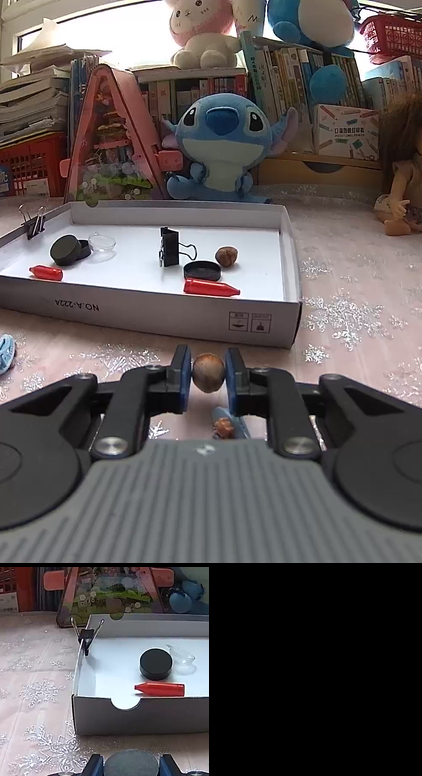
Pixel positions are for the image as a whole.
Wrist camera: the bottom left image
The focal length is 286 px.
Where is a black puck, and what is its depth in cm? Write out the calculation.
Pixel: (156, 663)
Opposite edges: (139, 664), (172, 665)
Size in the image = √((172 - 139)² + (665 - 664)²) = 33 px
Physical size ≈ 3.3 cm
Depth = focal length · physical size / size in the image = 286 · 3.3 / 33 = 28.6 cm
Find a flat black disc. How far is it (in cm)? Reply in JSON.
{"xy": [131, 772], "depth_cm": 14.7}
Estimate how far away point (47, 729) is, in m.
0.221
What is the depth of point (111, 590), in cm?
45.9
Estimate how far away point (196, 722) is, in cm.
21.4
